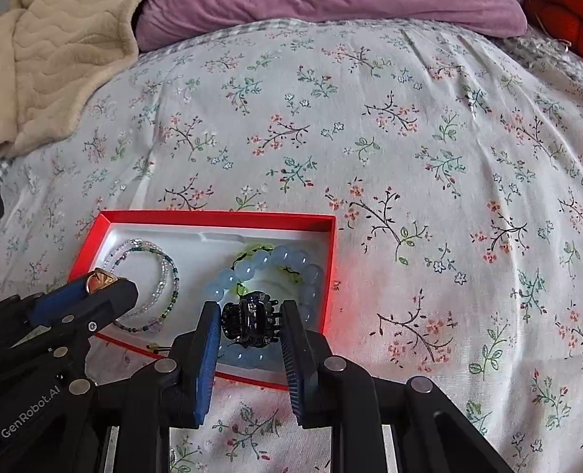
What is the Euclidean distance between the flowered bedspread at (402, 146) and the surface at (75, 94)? 52.3 cm
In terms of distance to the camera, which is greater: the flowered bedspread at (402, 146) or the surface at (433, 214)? The flowered bedspread at (402, 146)
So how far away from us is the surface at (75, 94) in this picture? 36.1 cm
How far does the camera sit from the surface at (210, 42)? 36.9 cm
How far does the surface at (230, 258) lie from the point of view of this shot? 17.7 cm
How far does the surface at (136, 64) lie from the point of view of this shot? 41.9 cm
